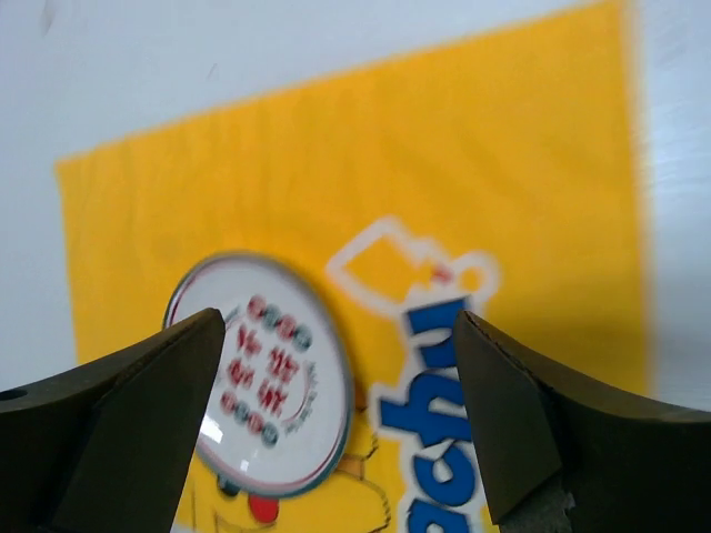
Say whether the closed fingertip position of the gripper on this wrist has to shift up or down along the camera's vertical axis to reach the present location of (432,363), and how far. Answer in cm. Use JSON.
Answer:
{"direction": "down", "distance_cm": 4.3}

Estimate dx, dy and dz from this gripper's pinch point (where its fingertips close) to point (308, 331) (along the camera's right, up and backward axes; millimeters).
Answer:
(-30, -27, -179)

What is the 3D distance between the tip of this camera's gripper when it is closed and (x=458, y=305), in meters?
0.146

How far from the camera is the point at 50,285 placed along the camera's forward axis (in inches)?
20.28

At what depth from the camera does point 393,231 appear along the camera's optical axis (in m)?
0.293

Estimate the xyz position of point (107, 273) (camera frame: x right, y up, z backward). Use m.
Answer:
(-0.261, 0.000, -0.453)

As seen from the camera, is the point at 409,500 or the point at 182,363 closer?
the point at 182,363

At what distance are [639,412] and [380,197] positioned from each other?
240mm

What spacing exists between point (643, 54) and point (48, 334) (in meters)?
0.639

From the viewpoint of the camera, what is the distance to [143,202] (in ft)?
1.357

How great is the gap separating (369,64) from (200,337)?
233 millimetres

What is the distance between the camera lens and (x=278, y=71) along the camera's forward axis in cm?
32.6

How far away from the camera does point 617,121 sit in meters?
0.226

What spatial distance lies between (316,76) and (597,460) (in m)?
0.307

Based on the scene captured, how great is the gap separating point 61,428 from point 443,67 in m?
0.269

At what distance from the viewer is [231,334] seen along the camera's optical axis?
370mm

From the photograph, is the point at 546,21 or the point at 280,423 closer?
the point at 546,21

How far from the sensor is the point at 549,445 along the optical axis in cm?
7.8

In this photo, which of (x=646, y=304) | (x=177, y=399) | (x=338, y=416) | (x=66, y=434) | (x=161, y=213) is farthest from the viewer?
(x=161, y=213)

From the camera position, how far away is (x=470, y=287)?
27.2cm

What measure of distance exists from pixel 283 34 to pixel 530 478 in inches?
13.11

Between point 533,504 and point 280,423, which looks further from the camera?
point 280,423

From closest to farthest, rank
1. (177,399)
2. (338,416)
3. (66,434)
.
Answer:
(66,434), (177,399), (338,416)

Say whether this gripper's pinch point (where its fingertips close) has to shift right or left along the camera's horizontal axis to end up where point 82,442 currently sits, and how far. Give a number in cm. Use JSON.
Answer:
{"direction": "left", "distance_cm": 4.1}

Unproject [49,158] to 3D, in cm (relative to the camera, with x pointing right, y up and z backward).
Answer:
(-35.0, 13.1, -49.0)

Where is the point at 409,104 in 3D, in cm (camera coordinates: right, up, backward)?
(3.4, 10.8, -27.9)

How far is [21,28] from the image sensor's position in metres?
0.493
